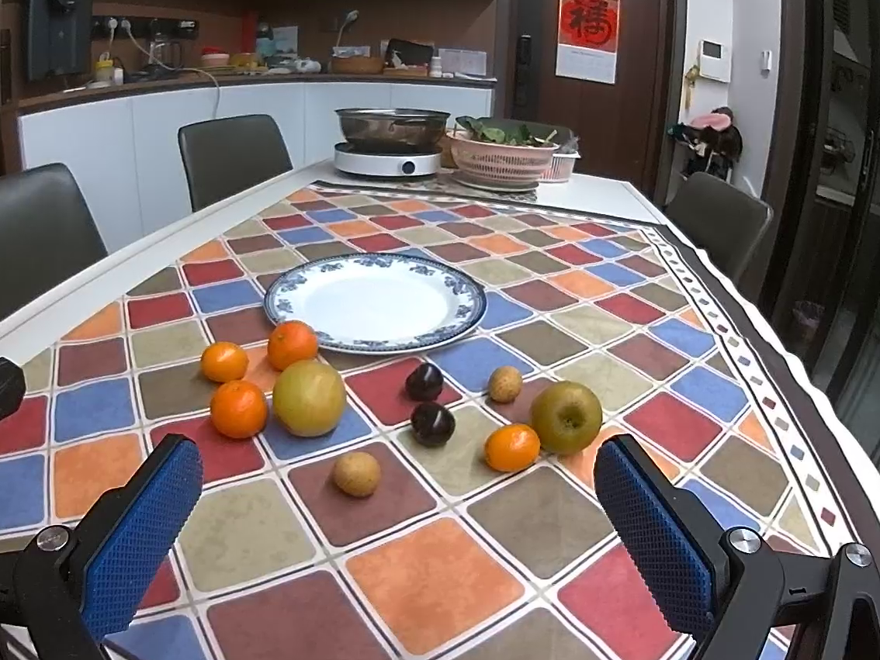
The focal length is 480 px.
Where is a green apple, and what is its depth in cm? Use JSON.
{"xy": [566, 416], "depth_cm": 28.0}
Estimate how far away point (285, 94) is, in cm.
193.1
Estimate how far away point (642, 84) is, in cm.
215.2
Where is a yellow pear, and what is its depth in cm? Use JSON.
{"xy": [310, 398], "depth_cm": 28.7}
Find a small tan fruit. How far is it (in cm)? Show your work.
Pixel: (355, 471)
Edge pixels: (332, 467), (380, 480)
Span in the image = √((380 - 332)² + (480 - 467)²) = 50 px
True span ≈ 2.8 cm
Depth = focal length · true span / span in the image = 480 · 2.8 / 50 = 26.9 cm
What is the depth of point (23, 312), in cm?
42.5
